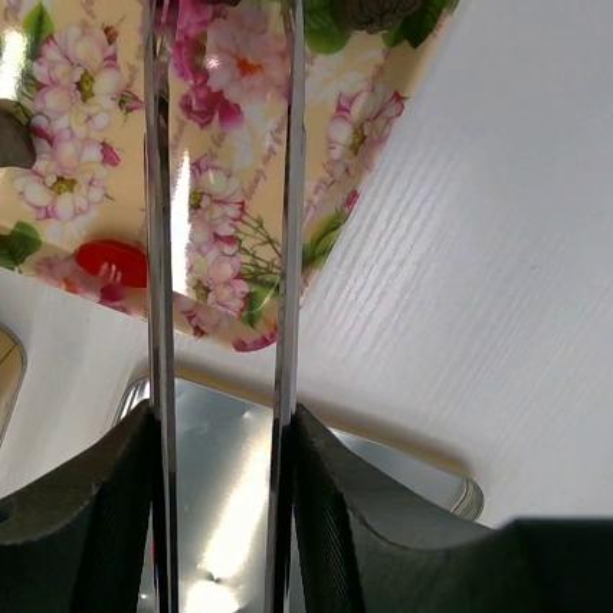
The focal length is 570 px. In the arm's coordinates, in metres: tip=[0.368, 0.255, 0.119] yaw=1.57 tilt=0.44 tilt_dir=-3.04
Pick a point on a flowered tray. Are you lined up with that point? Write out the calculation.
Flowered tray: pixel (62, 58)
Spot straight below the gripper: (238, 290)
Gap right in the image ≈ -0.063 m
Gap up in the image ≈ 0.087 m
Image right, in the arm's axes = (cos(yaw), sin(yaw)) = (cos(1.57), sin(1.57)) = (0.001, 1.000)
Image up, in the arm's axes = (-sin(yaw), cos(yaw)) = (-1.000, 0.001)
Move = gap right * image right + gap up * image up = -0.063 * (0.001, 1.000) + 0.087 * (-1.000, 0.001) = (-0.087, -0.063) m
Goal = tip + move = (0.368, 0.255) + (-0.087, -0.063) = (0.281, 0.192) m
Length of the move = sqrt((-0.087)^2 + (-0.063)^2) = 0.107 m
Lined up (within 0.02 m)? 0.107 >= 0.02, so no
